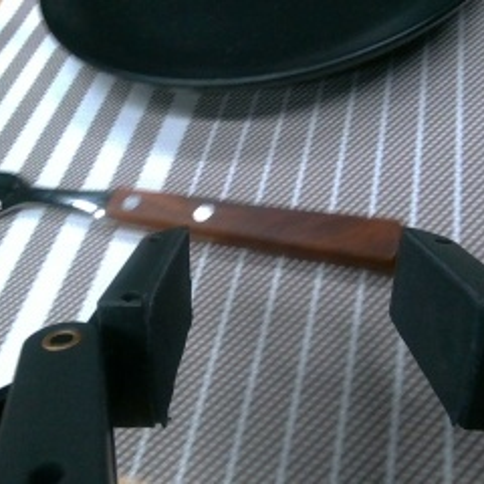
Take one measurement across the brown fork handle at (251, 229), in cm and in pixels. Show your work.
Real size ≈ 1.3 cm
Edges: (249, 247), (256, 205)
Apparent size = √((256 - 249)² + (247 - 205)²) = 43 px
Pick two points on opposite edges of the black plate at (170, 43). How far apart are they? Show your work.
Real size ≈ 12.9 cm
Edges: (61, 43), (400, 43)
Apparent size = 400 - 61 = 339 px
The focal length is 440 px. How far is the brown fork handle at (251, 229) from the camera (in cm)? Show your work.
Distance from the camera = focal length · real size / apparent size = 440 · 1.3 / 43 = 13.3 cm
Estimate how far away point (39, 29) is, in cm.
23.6
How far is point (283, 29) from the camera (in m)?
0.183
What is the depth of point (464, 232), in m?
0.131
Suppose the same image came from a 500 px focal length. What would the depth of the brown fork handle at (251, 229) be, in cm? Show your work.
Distance from the camera = focal length · real size / apparent size = 500 · 1.3 / 43 = 15.1 cm
